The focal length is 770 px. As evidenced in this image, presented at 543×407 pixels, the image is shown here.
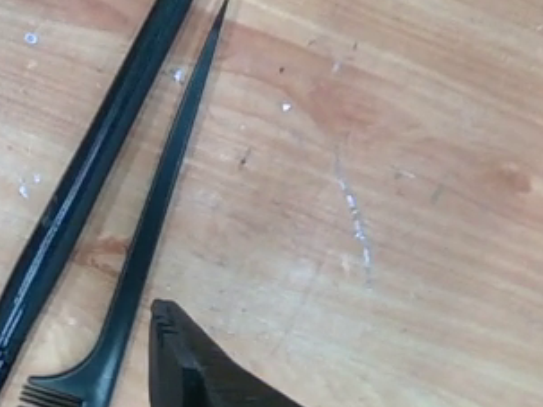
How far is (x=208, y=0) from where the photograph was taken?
0.664 ft

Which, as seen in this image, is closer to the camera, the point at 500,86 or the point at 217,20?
the point at 217,20

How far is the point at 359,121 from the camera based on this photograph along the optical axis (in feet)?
0.70

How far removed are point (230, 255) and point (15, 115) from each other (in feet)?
0.23

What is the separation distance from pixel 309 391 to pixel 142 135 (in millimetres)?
86

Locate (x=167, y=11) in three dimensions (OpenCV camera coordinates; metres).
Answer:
(-0.027, -0.049, 0.197)

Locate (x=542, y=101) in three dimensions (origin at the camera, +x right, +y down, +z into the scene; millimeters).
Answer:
(68, -26, 222)

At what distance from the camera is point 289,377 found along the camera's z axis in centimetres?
22.1

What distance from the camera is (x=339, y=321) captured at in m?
0.22

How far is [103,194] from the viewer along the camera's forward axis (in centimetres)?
20.4

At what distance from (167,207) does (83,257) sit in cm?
2.7

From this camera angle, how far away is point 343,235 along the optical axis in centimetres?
21.8

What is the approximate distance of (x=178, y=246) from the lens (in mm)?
210

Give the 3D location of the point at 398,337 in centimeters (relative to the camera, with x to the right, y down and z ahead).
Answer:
(3.3, 3.7, 22.5)

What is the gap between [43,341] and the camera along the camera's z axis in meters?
0.21

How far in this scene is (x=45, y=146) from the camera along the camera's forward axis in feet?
0.65

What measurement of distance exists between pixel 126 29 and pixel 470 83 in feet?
0.30

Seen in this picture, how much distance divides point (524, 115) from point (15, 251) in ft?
0.46

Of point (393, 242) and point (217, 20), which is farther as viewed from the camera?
point (393, 242)

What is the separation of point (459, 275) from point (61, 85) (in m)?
0.12
